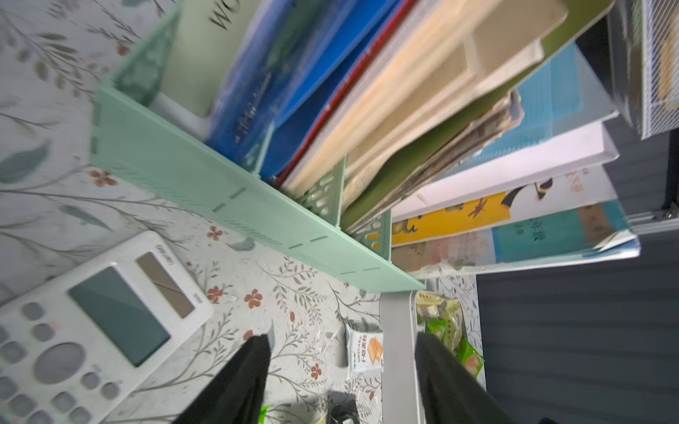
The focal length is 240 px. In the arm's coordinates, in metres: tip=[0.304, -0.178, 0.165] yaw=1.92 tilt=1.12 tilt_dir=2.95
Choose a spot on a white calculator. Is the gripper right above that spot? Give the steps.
White calculator: pixel (92, 330)
Where the gripper would land: (198, 334)
Gap right in the image ≈ -0.064 m
Gap up in the image ≈ 0.004 m
Image right, in the arm's axes = (cos(yaw), sin(yaw)) = (cos(1.92), sin(1.92)) = (-0.342, 0.940)
Image up, in the arm's axes = (-sin(yaw), cos(yaw)) = (-0.940, -0.342)
Move = gap right × image right + gap up × image up = -0.064 × (-0.342, 0.940) + 0.004 × (-0.940, -0.342) = (0.018, -0.062) m
Goal = tip + move = (0.304, -0.178) + (0.018, -0.062) = (0.322, -0.240) m
Length of the move = √(0.018² + (-0.062)²) = 0.065 m
Lined up (within 0.02 m)? 0.065 ≥ 0.02, so no
